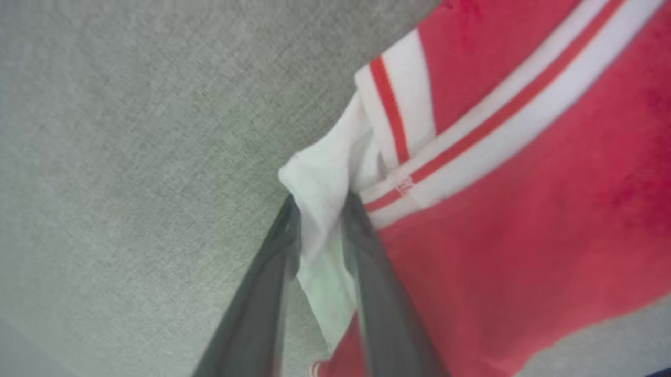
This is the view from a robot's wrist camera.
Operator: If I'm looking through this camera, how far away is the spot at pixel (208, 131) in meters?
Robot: 0.090 meters
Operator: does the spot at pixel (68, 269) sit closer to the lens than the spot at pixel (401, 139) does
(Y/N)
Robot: N
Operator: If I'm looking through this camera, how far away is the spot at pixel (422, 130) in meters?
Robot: 0.075 meters
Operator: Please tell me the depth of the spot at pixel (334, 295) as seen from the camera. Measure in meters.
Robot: 0.106 meters
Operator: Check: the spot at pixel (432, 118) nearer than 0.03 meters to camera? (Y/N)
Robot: N
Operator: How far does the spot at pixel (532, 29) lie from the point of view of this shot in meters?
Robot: 0.061 meters
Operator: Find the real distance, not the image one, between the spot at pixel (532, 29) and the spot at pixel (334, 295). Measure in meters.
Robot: 0.108 meters
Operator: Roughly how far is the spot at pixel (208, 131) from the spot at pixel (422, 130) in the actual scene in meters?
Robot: 0.071 meters
